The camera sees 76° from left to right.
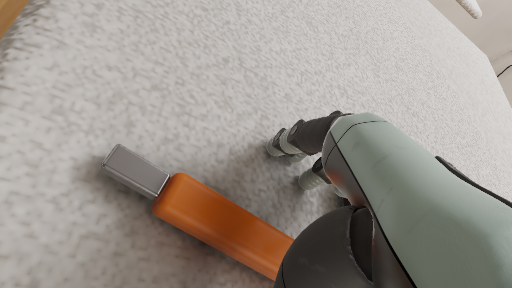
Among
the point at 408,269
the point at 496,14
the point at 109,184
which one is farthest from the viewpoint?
the point at 496,14

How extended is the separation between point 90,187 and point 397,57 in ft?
1.421

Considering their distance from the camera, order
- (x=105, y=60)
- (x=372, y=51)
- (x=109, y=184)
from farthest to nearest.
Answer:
(x=372, y=51) → (x=105, y=60) → (x=109, y=184)

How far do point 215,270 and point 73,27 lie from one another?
0.155 m

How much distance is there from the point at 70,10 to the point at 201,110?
0.304 feet

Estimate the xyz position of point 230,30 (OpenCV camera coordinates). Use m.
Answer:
(-0.021, -0.092, 0.264)

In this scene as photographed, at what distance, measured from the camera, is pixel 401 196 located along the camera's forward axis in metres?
0.086

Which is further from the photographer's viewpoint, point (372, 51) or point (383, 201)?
point (372, 51)

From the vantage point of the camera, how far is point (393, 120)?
14.33 inches

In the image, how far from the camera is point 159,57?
8.24 inches

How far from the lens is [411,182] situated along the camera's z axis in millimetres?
89

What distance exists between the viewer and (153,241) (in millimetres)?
158

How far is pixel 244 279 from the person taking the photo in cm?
17.7

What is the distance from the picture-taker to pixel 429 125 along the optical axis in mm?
417

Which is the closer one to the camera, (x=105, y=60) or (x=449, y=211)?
(x=449, y=211)

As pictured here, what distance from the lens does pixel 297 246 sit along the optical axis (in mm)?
105

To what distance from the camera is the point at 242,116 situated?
0.753ft

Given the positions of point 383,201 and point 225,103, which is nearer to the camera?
point 383,201

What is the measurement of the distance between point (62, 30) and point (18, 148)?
0.074 meters

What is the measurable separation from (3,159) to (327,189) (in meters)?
0.198

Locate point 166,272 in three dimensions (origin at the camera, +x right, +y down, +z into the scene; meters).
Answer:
(-0.043, 0.061, 0.155)

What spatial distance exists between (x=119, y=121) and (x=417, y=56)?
0.481 metres

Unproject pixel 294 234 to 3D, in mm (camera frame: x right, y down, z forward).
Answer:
(25, 59, 211)
